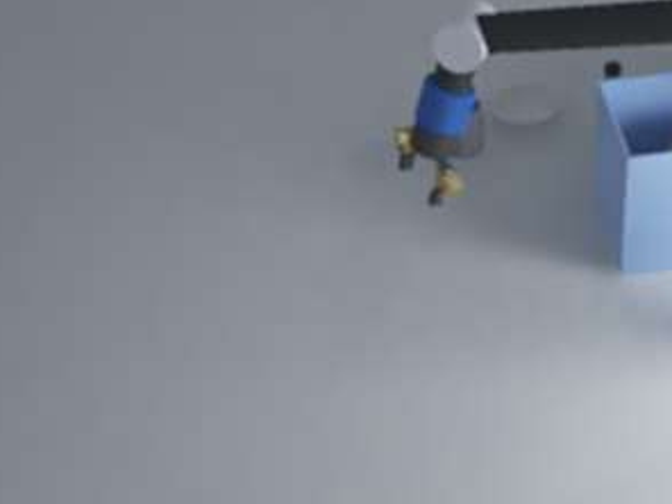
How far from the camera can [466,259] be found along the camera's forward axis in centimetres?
151.2

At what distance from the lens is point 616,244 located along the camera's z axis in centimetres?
143.7

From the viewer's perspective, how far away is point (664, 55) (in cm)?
186.7

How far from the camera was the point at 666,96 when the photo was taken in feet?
4.76

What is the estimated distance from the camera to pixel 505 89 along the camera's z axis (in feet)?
5.93

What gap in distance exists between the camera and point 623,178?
1.33 m

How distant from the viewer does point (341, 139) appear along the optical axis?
1810mm

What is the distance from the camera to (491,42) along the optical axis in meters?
1.16

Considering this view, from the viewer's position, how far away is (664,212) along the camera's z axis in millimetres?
1350
